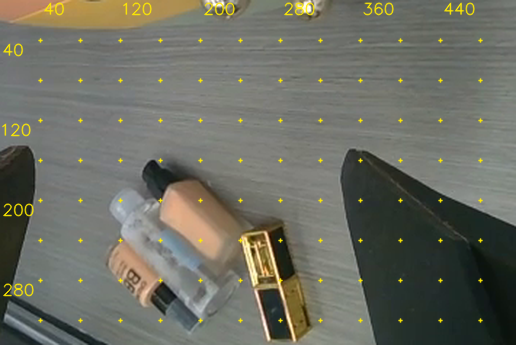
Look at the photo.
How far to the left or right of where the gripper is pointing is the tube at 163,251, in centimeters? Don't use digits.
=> two centimetres to the left
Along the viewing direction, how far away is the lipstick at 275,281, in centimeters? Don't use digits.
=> thirty-eight centimetres
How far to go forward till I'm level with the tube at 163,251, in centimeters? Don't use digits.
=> ten centimetres
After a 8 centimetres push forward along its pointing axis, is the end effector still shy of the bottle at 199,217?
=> yes
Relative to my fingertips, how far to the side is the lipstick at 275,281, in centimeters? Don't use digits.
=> six centimetres to the right
